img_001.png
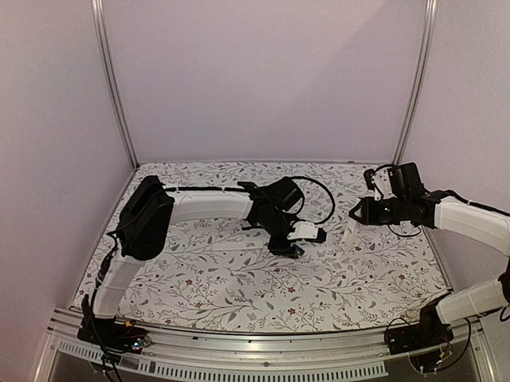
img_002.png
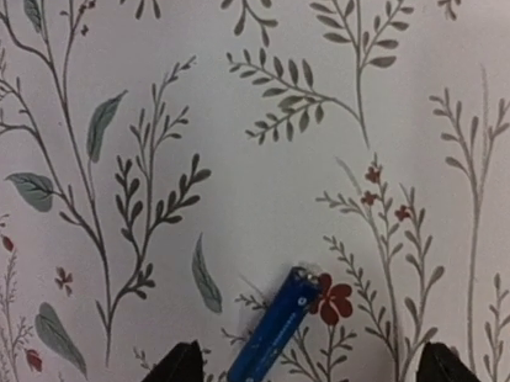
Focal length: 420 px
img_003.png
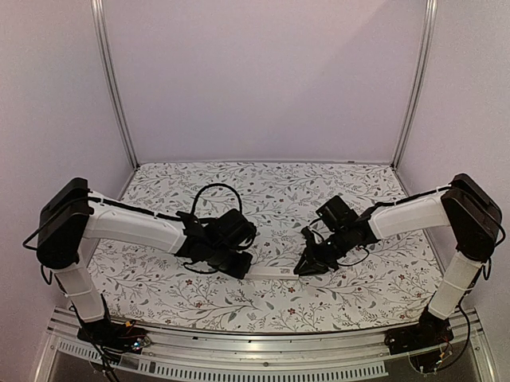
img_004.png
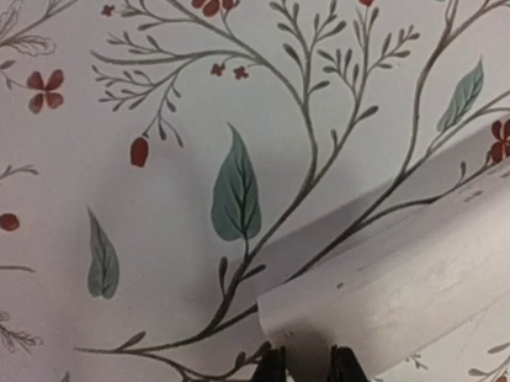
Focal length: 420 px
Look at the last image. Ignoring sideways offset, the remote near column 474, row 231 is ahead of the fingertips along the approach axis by 0.8 in.
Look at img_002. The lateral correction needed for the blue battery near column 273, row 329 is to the left.
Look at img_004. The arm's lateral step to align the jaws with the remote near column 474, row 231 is 1.6 in to the right.
